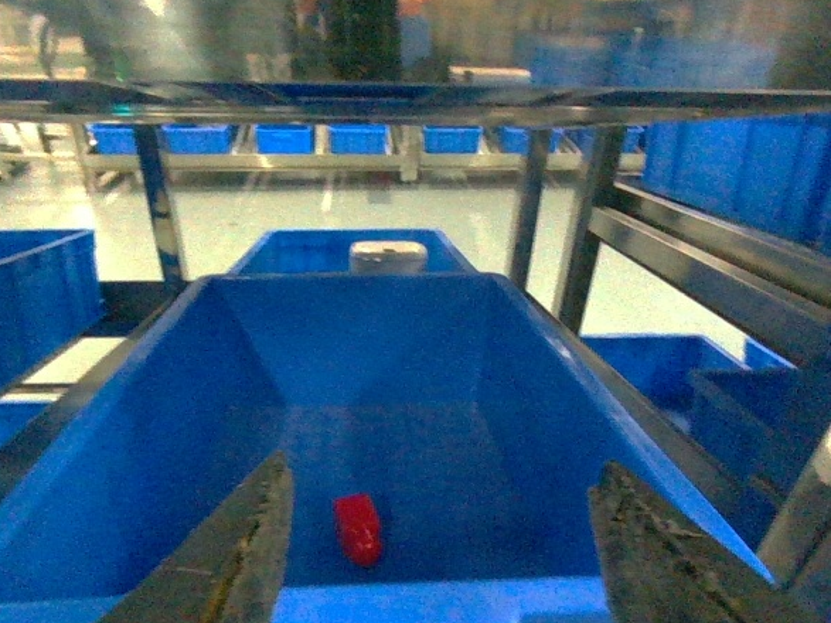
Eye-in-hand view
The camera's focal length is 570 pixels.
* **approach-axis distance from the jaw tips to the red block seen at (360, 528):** 24.5 cm
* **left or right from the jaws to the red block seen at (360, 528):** Left
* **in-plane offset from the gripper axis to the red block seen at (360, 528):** Left 3.6 cm, down 29.1 cm
